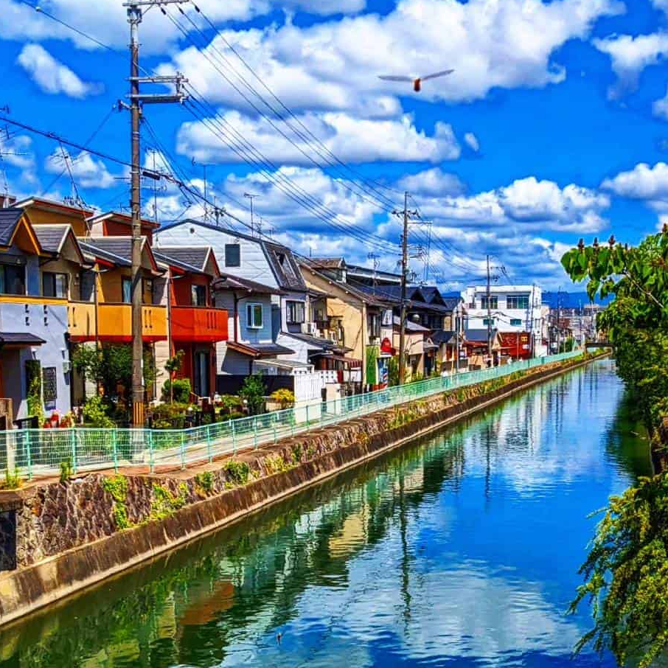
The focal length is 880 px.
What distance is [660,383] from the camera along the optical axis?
24.3 metres

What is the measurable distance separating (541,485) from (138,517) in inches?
705

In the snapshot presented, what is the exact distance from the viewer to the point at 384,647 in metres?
15.9

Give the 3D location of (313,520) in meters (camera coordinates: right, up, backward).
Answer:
(-0.60, -5.55, -26.24)

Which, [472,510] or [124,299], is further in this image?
[124,299]

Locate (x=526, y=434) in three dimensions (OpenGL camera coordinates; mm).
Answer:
(10545, -5506, -48519)

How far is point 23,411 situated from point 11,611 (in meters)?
11.9

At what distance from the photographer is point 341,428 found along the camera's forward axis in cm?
3572

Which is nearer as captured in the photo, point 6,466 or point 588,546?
point 588,546

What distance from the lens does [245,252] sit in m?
49.5

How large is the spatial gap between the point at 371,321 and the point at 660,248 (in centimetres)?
5618

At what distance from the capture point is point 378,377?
6454 centimetres

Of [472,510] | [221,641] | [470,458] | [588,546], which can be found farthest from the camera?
[470,458]

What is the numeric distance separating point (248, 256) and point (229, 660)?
3570 cm

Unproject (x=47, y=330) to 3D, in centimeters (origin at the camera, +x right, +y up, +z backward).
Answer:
(-906, 10, -2789)

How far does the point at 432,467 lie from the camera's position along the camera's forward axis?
3720 cm

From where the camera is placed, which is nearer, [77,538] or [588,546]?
[588,546]

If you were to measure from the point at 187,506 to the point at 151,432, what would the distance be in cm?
204

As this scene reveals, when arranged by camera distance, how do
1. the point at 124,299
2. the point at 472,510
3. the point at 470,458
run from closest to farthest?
the point at 472,510, the point at 124,299, the point at 470,458

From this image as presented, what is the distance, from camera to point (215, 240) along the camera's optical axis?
50.1 meters

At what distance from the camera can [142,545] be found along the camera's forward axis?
1954 centimetres

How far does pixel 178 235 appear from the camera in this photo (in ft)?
166

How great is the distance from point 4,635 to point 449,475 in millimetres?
22769
